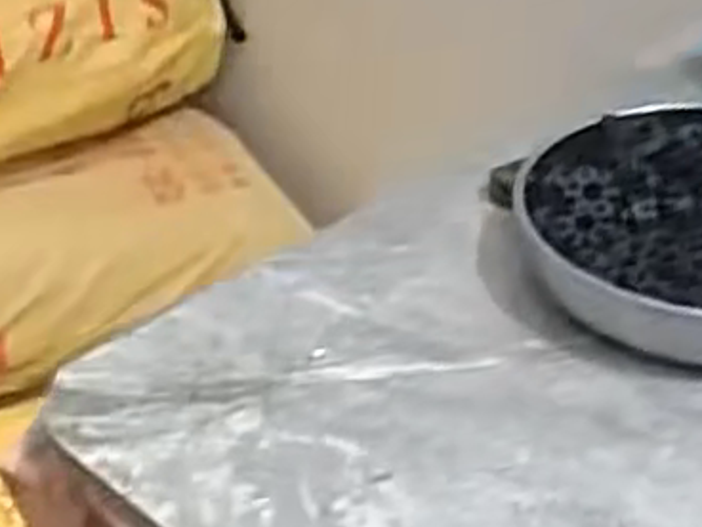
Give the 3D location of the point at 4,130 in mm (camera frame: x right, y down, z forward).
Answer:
(-303, -116, 1179)

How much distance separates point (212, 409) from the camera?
0.43 meters

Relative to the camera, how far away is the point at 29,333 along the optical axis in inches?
47.18

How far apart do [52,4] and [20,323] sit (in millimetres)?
283

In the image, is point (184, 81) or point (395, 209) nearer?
point (395, 209)

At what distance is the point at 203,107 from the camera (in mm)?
1488

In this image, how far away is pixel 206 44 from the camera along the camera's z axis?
52.89 inches

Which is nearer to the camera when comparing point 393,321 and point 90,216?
point 393,321

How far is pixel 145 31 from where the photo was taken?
1.29 meters

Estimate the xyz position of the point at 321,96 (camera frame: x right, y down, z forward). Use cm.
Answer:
(-3.2, -18.3, 147.2)

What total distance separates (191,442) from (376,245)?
0.13 metres

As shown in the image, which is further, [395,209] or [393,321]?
[395,209]

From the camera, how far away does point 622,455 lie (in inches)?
16.07

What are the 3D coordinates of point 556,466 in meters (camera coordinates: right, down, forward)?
(0.062, 0.061, 0.406)

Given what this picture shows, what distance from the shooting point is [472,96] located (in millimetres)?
1459

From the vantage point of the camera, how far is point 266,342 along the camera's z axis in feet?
1.51

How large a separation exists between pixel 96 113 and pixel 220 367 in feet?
2.92

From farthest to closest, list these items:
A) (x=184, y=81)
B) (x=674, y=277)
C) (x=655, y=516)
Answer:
(x=184, y=81) > (x=674, y=277) > (x=655, y=516)

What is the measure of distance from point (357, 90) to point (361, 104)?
2.0 centimetres

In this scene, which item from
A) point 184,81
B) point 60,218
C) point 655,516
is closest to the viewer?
point 655,516

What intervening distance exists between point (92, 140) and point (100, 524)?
93.5 centimetres

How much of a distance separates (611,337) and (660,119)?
125 millimetres

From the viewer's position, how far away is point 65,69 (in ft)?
4.01
